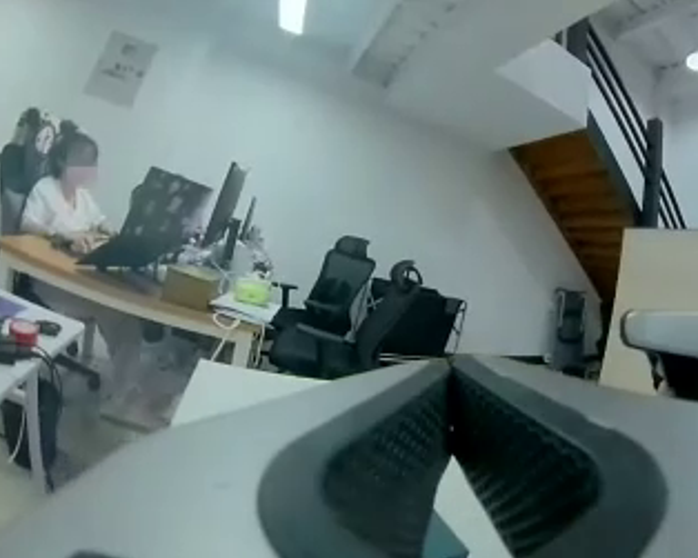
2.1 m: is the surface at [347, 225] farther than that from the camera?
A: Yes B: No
A
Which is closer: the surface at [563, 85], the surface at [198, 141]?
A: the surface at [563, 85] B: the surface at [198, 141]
A
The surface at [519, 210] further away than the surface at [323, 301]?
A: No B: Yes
B
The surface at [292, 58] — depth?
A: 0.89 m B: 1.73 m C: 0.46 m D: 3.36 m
D
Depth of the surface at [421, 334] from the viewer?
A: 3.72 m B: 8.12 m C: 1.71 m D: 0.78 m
A
